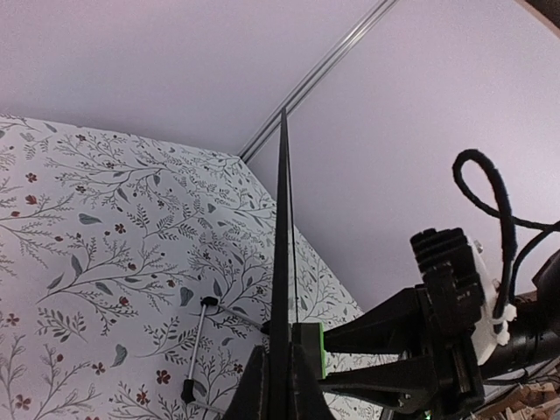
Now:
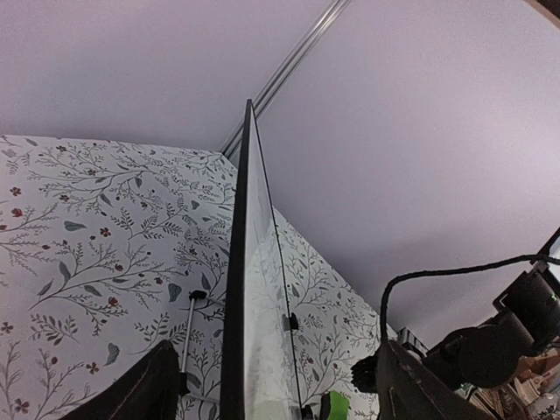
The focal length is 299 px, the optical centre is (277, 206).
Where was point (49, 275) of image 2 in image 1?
[60, 268]
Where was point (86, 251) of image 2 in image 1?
[99, 247]
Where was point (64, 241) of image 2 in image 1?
[77, 235]
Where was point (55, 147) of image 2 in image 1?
[75, 135]
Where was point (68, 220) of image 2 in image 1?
[83, 213]
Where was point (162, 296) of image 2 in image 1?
[173, 299]
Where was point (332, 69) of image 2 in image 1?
[359, 84]
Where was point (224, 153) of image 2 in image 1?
[242, 157]
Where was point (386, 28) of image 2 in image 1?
[415, 48]
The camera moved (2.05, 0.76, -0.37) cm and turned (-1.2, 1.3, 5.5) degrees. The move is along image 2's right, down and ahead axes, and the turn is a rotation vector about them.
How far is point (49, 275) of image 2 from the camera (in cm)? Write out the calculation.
Match in image 1: (60, 268)
Lens distortion: too large to triangulate
Estimated depth ~ 25.5 cm
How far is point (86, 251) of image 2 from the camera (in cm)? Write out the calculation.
Match in image 1: (99, 247)
Lens distortion: too large to triangulate
Estimated depth ~ 31.5 cm
